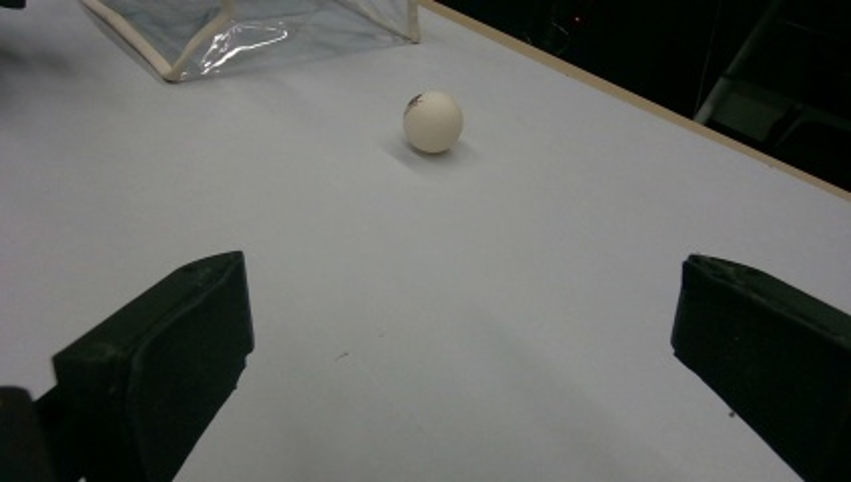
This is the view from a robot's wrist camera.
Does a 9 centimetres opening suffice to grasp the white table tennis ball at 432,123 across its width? yes
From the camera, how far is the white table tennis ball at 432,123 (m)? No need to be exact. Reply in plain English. The estimated depth of the white table tennis ball at 432,123 from the camera is 0.27 metres.
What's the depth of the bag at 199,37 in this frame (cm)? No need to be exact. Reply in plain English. The range from the camera to the bag at 199,37 is 31 centimetres.
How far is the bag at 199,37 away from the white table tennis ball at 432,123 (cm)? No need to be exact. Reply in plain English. The direct distance between the bag at 199,37 and the white table tennis ball at 432,123 works out to 18 centimetres.
